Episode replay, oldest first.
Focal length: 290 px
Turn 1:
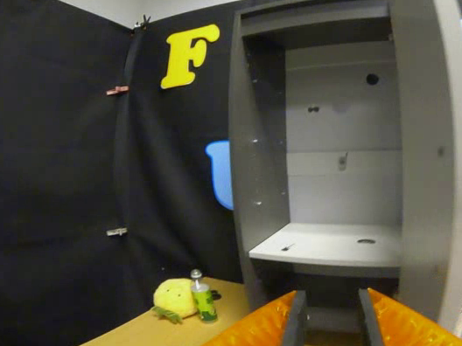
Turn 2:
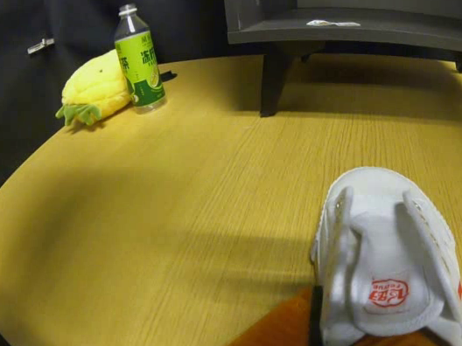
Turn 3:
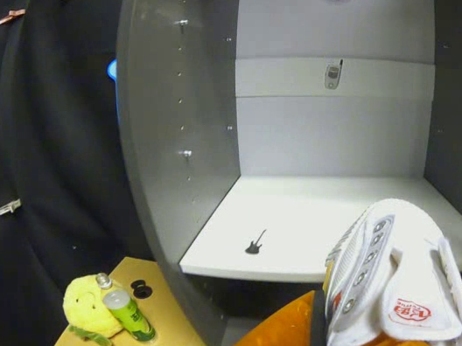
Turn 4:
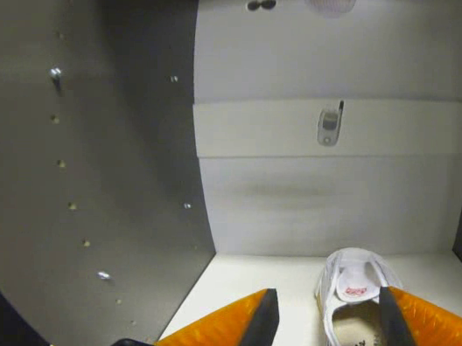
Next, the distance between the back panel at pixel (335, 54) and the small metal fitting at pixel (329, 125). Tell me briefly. Somewhere around 0.094 m.
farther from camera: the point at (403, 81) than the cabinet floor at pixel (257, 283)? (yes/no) no
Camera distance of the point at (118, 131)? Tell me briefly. Maybe 0.228 m.
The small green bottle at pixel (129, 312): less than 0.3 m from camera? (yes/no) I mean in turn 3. no
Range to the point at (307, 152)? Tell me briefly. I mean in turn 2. I'd say 0.275 m.
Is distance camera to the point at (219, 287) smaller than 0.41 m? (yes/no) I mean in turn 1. no
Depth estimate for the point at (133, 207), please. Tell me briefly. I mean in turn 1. Around 1.220 m.
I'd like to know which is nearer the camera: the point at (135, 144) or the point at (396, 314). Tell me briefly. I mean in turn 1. The nearer one is the point at (396, 314).
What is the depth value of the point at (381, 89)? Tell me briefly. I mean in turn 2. Maybe 0.355 m.
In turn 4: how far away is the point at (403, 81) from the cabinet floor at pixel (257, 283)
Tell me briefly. That's roughly 0.324 m.
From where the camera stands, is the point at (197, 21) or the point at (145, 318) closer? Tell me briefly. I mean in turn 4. The nearer one is the point at (145, 318).
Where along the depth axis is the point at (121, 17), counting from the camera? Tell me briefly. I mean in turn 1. Roughly 1.207 m.
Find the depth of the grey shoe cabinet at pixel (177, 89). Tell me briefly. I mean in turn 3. It's 0.287 m away.
